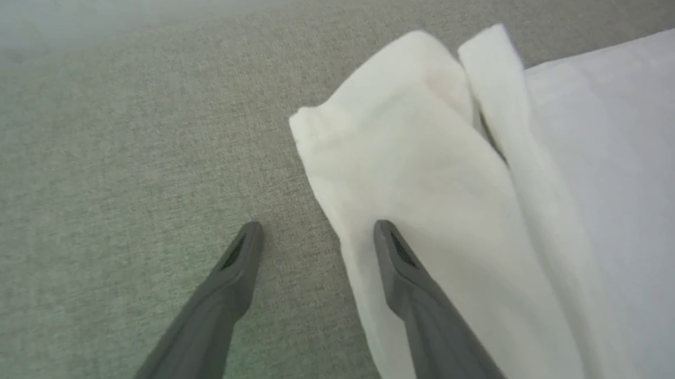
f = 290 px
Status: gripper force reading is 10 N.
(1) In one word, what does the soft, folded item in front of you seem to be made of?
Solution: Fabric
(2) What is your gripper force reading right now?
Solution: My gripper force reading is 10 N.
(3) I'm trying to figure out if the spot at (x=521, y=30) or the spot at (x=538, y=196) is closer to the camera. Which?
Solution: The spot at (x=538, y=196).
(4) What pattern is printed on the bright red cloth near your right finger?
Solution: It's plain white, not red or patterned.
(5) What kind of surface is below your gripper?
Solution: A grey, woven-looking fabric surface.
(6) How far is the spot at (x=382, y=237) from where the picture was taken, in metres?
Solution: ~0.094 m.
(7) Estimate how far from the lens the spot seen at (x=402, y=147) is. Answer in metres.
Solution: ~0.120 m.
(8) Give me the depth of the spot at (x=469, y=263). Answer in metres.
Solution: ~0.104 m.
